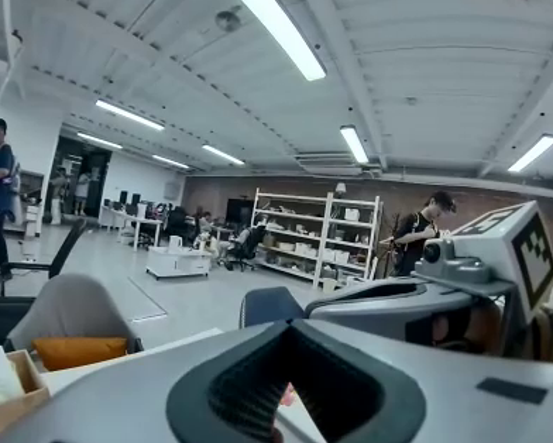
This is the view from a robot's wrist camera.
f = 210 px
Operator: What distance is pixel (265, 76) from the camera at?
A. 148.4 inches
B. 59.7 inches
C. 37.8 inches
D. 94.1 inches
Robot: D
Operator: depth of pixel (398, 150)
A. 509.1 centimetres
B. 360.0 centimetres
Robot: B
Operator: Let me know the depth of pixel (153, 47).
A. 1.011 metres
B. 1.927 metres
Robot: B
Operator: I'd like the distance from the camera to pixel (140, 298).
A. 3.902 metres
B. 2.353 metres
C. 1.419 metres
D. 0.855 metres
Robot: B
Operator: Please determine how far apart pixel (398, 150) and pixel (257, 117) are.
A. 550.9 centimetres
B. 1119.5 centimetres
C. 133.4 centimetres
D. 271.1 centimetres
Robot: D
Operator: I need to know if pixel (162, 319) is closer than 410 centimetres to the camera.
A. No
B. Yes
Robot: B
